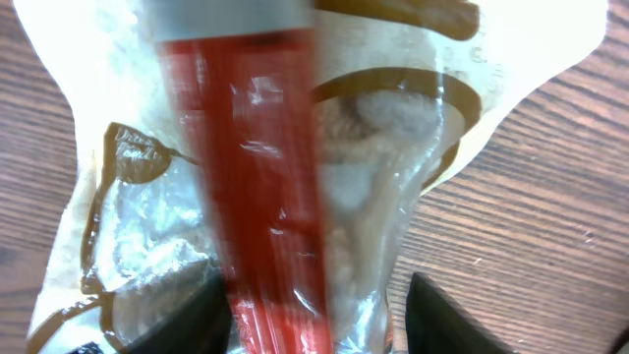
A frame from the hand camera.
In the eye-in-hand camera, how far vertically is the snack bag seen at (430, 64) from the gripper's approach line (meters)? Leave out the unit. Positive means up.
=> +0.061
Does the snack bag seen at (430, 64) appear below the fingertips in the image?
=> No.
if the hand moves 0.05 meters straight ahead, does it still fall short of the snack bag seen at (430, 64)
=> No.
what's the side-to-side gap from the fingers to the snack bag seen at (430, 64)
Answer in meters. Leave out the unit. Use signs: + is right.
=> +0.036
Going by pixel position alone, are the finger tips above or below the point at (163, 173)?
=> Below.
